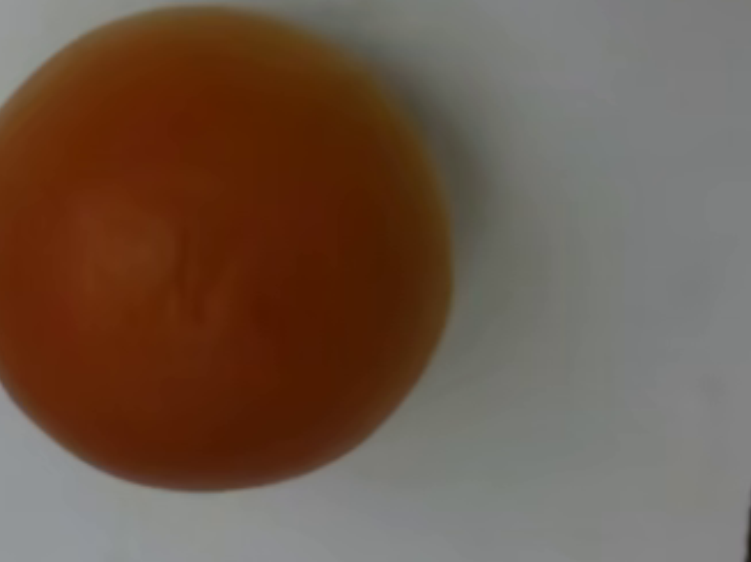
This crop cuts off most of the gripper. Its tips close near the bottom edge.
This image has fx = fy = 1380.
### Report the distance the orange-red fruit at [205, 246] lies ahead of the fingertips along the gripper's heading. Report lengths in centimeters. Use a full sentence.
In the pointing direction, the distance still to close between the jaws and the orange-red fruit at [205, 246] is 4.6cm.

